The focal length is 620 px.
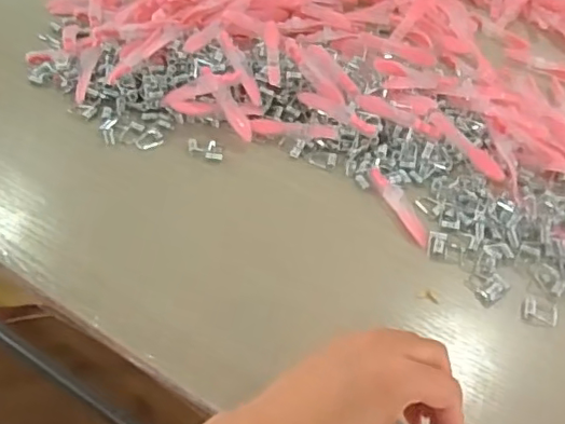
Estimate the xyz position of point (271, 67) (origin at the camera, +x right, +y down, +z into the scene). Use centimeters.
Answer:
(-1.0, -13.0, 54.1)

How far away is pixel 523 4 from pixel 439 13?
0.381 feet

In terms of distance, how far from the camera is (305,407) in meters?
0.320

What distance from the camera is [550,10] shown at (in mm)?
658

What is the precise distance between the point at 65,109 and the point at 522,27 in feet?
1.584

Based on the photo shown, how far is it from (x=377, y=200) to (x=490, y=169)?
0.318ft

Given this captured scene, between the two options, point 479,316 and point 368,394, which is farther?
point 479,316

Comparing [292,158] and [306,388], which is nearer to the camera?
[306,388]

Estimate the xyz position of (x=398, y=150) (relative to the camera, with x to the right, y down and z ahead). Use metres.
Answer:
(0.098, -0.053, 0.520)

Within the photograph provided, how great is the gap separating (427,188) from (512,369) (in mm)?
153

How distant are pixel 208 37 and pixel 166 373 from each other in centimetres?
30.8

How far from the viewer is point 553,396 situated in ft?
1.334

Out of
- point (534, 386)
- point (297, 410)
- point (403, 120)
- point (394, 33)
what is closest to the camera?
point (297, 410)

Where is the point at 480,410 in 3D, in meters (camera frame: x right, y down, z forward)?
(0.122, 0.121, 0.397)

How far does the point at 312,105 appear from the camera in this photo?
53.3cm

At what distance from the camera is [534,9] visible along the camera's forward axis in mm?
666

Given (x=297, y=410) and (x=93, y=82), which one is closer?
(x=297, y=410)

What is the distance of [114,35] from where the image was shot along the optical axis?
55.7 centimetres

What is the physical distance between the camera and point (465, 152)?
1.701 ft

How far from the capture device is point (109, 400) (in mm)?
1194

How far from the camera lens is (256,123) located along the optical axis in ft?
1.748

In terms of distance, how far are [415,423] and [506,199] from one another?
207 millimetres

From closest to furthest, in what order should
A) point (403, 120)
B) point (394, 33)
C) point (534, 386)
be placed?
point (534, 386), point (403, 120), point (394, 33)
